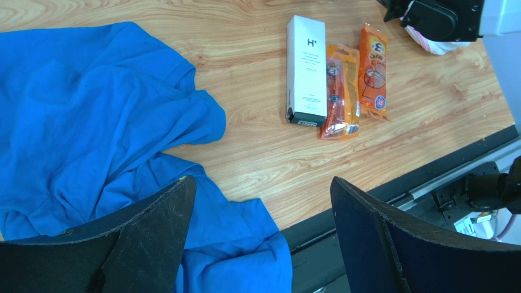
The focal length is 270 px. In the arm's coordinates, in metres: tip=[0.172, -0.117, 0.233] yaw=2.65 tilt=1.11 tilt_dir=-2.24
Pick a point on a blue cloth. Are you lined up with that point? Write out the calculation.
Blue cloth: at (92, 121)
Spot straight below the gripper: (210, 195)
Gap right in the picture: about -0.143 m
Gap up in the picture: about 0.080 m
Picture right, in the arm's axes = (cos(yaw), sin(yaw)) = (cos(2.65), sin(2.65)) = (-0.882, 0.472)
Picture up, in the arm's axes = (-sin(yaw), cos(yaw)) = (-0.472, -0.882)
Move = gap right * picture right + gap up * picture up = -0.143 * (-0.882, 0.472) + 0.080 * (-0.472, -0.882) = (0.088, -0.138) m
Target = tip + move = (0.172, -0.117) + (0.088, -0.138) = (0.260, -0.255) m
Length of the move = sqrt(0.088^2 + (-0.138)^2) = 0.164 m
Lined up (within 0.02 m)? 0.164 >= 0.02, so no
